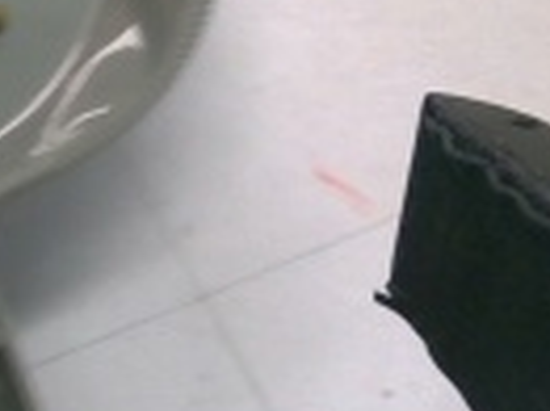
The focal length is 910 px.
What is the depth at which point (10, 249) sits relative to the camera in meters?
0.16

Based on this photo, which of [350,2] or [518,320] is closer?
[518,320]

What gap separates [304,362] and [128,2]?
89 mm

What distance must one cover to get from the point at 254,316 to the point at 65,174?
0.150 ft

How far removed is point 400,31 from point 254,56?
39mm

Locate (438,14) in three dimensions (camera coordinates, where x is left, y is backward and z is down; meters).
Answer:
(-0.037, -0.233, -0.045)

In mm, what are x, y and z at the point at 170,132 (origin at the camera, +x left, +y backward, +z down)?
(22, -190, -15)

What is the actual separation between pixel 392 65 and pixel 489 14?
34 mm

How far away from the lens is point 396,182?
7.98 inches

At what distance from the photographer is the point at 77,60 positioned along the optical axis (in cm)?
19.2

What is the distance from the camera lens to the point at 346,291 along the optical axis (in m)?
0.18

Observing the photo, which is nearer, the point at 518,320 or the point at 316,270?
the point at 518,320

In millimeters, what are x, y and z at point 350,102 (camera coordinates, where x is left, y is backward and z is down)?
(-15, -210, -22)

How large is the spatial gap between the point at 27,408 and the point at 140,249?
0.04m

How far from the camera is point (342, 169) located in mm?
199

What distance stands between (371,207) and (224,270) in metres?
0.04

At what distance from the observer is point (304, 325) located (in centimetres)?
17.8

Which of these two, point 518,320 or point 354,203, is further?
point 354,203

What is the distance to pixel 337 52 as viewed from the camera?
0.22m

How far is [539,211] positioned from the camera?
0.09 metres

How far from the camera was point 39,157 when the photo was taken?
176mm

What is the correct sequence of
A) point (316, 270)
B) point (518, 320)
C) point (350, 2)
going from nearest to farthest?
point (518, 320), point (316, 270), point (350, 2)

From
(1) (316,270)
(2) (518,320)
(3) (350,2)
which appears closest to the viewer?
(2) (518,320)
